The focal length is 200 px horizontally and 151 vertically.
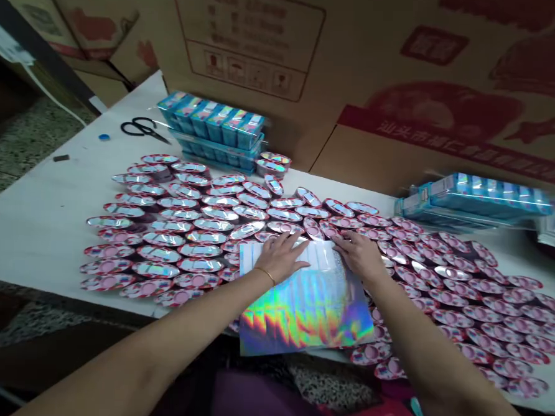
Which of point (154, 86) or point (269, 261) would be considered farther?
point (154, 86)

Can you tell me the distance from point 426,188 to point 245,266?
0.51 m

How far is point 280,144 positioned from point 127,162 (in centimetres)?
44.4

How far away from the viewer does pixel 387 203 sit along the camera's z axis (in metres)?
0.62

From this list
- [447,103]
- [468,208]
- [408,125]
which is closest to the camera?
[447,103]

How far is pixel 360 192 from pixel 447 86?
372 millimetres

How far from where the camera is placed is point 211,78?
1.330 feet

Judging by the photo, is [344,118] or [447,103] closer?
[447,103]

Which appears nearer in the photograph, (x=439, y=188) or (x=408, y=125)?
(x=408, y=125)

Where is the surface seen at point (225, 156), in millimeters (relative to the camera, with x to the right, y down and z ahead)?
(-140, -185, 531)

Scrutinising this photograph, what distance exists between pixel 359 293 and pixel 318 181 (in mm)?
408

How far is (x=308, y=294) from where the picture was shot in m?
0.41

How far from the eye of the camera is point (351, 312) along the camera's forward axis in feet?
1.30

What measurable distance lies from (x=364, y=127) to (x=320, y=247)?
36.2 centimetres

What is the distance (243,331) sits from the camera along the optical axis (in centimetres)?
36.6

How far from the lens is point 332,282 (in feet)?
1.37

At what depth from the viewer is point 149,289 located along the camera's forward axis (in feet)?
1.26

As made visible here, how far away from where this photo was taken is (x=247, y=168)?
1.790 feet

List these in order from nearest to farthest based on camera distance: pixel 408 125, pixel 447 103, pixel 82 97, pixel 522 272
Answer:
1. pixel 447 103
2. pixel 408 125
3. pixel 82 97
4. pixel 522 272

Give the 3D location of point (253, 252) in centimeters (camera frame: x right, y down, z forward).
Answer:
(-5.2, 12.8, 43.0)

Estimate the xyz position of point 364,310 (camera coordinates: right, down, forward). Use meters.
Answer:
(0.177, 0.277, 0.400)

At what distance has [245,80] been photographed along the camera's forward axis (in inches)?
15.32

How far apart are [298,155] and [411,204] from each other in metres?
0.36
